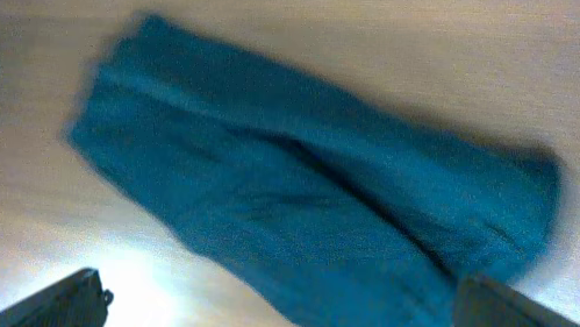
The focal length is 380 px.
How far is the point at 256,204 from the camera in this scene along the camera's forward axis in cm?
39.3

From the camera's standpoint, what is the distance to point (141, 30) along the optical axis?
18.13 inches

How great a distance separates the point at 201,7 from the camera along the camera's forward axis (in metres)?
0.44

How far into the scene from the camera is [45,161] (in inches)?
19.63

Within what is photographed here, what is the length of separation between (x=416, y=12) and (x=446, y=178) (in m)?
0.17

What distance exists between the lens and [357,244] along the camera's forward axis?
0.37 m

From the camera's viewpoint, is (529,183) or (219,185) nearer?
(529,183)

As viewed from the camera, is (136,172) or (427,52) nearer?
(427,52)

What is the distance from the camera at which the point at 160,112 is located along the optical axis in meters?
0.43

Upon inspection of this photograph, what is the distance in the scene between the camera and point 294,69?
1.351 feet

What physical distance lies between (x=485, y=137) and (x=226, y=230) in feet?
0.91

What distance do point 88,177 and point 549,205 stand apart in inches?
20.06

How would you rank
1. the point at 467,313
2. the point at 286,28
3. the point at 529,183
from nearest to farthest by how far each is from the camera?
1. the point at 467,313
2. the point at 529,183
3. the point at 286,28

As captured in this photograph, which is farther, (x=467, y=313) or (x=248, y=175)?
(x=248, y=175)

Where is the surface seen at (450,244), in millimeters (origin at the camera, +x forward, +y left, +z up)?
(351, -147, -74)

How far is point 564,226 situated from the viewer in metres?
0.35

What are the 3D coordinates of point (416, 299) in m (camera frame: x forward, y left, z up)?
(0.353, -0.116, -0.125)

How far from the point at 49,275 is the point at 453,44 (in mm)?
565

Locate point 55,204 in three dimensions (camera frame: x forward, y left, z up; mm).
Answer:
(494, 314, -54)

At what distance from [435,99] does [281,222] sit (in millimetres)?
197

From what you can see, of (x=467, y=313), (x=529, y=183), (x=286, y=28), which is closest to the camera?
(x=467, y=313)

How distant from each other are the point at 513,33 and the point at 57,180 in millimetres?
561

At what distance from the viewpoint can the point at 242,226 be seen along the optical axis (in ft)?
1.31
